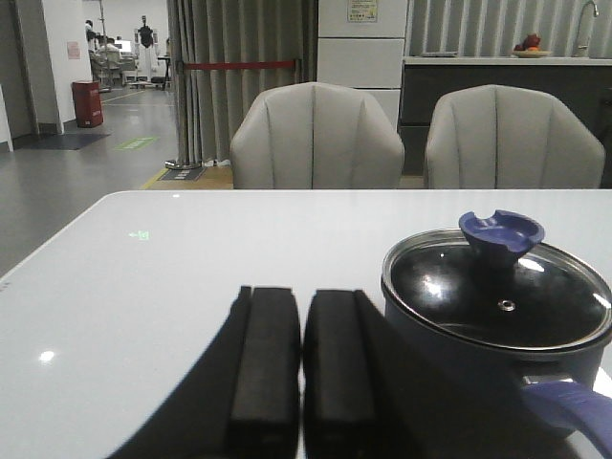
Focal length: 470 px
In camera coordinates, point column 382, row 159 has a depth of 4 feet.
Point column 250, row 171 lies at roughly 4 feet from the camera.
Along the camera's viewing axis, point column 546, row 124 is 4 feet out.
Comparing point column 541, row 161 with point column 261, row 329, the object at greater depth is point column 541, row 161.
Between point column 140, row 310 and point column 320, row 102, the one that comes first in depth is point column 140, row 310.
Measured in 3D, the distance from point column 541, row 161 to point column 250, row 171 is 3 feet.
